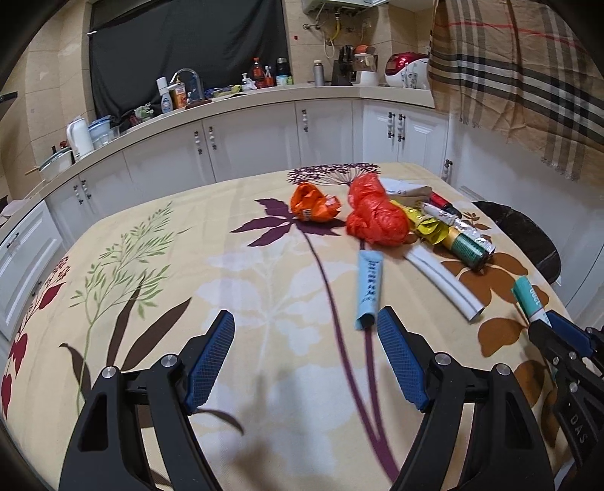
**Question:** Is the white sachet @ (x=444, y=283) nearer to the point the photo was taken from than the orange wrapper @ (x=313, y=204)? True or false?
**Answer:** true

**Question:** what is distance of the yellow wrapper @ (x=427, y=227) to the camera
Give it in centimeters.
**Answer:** about 21.1 cm

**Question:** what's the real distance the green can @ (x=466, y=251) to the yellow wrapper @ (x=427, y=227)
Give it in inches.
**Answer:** about 1.9 in

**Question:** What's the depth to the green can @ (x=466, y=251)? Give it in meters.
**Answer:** about 0.183 m

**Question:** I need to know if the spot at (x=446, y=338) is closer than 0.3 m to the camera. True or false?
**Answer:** true

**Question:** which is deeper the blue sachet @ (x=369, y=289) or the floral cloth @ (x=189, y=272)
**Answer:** the floral cloth

